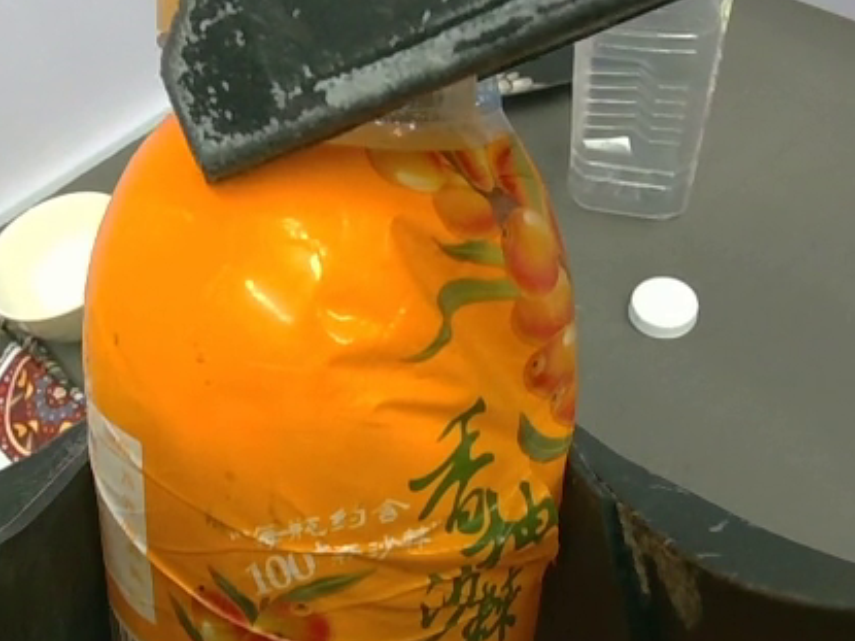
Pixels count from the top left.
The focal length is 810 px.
Based on the photo, is the cap @ (666, 306) too wide to grip with fingers that open to 20 mm? (yes/no) Yes.
If the robot picked up the bottle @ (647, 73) and carried it over to the cap @ (666, 306), would it move up or down in the image? Down.
Which way, right or left, should the cap @ (666, 306) be shifted to be centred horizontally in the image? Left.
